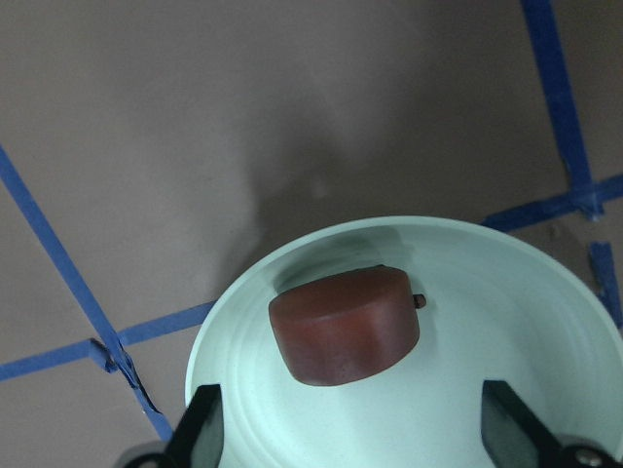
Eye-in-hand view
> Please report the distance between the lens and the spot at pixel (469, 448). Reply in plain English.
The distance from the camera to the spot at pixel (469, 448) is 235 mm.
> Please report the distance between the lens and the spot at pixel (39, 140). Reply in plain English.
The distance from the camera to the spot at pixel (39, 140) is 205 mm.
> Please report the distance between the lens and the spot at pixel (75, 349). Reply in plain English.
The distance from the camera to the spot at pixel (75, 349) is 244 mm.
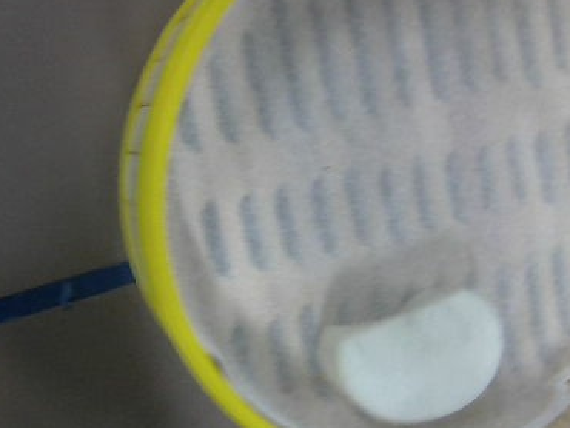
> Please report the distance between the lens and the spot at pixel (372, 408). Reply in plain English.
The distance from the camera to the spot at pixel (372, 408) is 291 mm.
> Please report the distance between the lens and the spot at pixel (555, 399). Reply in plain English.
The distance from the camera to the spot at pixel (555, 399) is 301 mm.
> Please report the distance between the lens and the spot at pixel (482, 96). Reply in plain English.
The distance from the camera to the spot at pixel (482, 96) is 291 mm.
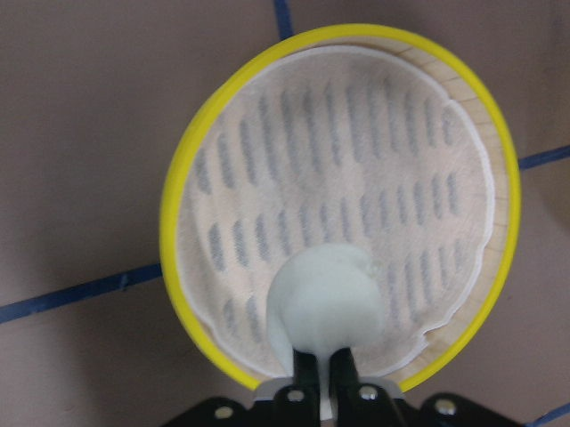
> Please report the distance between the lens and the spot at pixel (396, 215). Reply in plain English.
The distance from the camera to the spot at pixel (396, 215) is 282 mm.
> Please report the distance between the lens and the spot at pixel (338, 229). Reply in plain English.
The distance from the camera to the spot at pixel (338, 229) is 273 mm.
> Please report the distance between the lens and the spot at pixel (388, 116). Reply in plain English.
The distance from the camera to the spot at pixel (388, 116) is 270 mm.
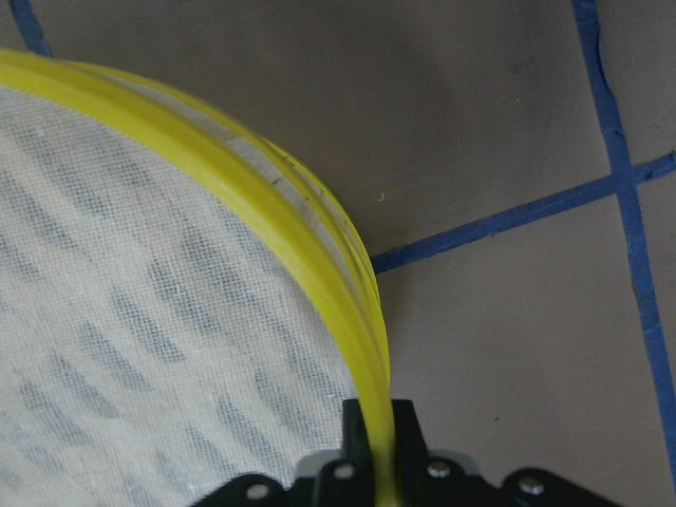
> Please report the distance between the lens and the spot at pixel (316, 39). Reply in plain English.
The distance from the camera to the spot at pixel (316, 39) is 226 mm.
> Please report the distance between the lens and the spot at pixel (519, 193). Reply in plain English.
The distance from the camera to the spot at pixel (519, 193) is 244 mm.
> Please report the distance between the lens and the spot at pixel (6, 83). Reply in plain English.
The distance from the camera to the spot at pixel (6, 83) is 102 mm.
